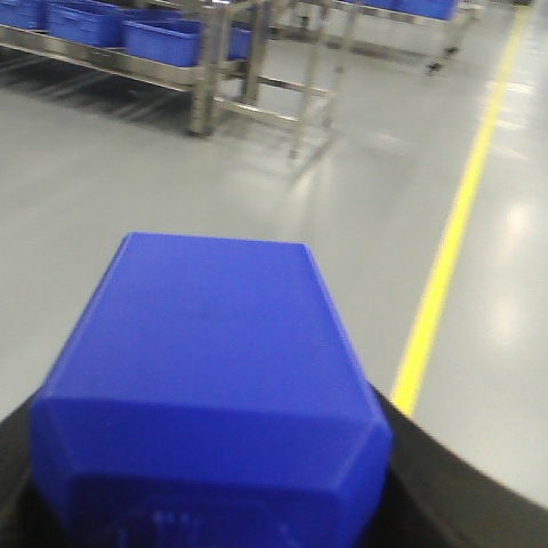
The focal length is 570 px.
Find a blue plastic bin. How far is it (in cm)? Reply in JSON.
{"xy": [210, 332], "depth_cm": 9.4}
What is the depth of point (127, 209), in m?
2.23
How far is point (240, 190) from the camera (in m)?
2.47
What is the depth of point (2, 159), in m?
2.49
